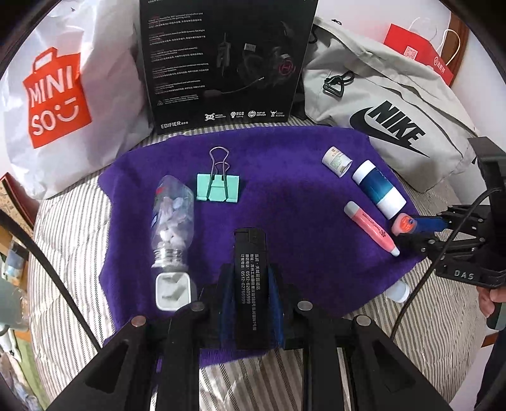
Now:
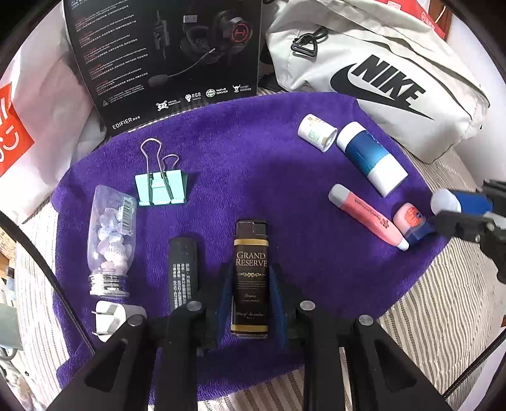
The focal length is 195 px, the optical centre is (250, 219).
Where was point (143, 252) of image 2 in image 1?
[199, 237]
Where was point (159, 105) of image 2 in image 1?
[207, 116]
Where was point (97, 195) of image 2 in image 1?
[168, 184]
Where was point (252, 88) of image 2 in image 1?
[285, 116]
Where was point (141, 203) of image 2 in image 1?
[198, 197]
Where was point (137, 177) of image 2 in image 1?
[199, 175]
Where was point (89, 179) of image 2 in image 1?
[146, 167]
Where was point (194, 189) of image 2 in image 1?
[244, 193]
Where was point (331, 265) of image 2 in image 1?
[343, 260]
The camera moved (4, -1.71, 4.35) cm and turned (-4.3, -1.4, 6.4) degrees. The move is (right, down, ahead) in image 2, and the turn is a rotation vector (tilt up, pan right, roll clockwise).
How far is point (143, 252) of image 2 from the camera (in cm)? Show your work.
Same point in image 1: (199, 237)
Lens distortion: too large to triangulate
Depth ~ 12.9 cm
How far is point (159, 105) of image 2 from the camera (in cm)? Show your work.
Same point in image 1: (207, 116)
Lens distortion: too large to triangulate
Depth ~ 19.1 cm
